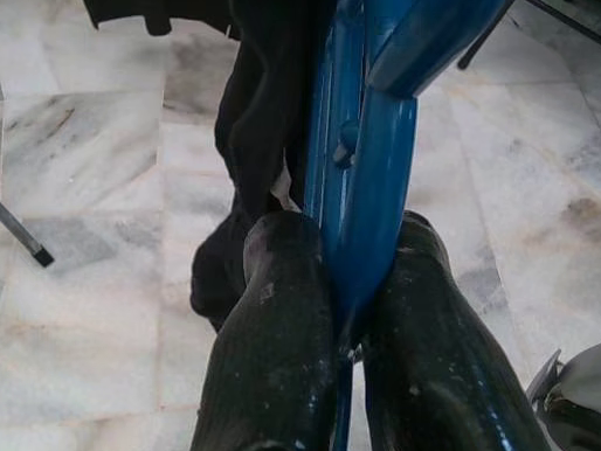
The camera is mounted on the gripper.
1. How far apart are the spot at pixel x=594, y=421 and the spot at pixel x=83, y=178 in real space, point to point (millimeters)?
approximately 869 millimeters
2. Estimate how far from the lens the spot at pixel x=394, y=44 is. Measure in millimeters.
approximately 60 millimeters
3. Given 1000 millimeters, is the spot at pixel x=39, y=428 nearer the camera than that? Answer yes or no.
yes
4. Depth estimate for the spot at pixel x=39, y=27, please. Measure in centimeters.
approximately 108.9 centimeters
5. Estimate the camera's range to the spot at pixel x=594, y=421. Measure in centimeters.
approximately 36.2 centimeters
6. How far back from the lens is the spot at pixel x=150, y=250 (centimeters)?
approximately 84.1 centimeters
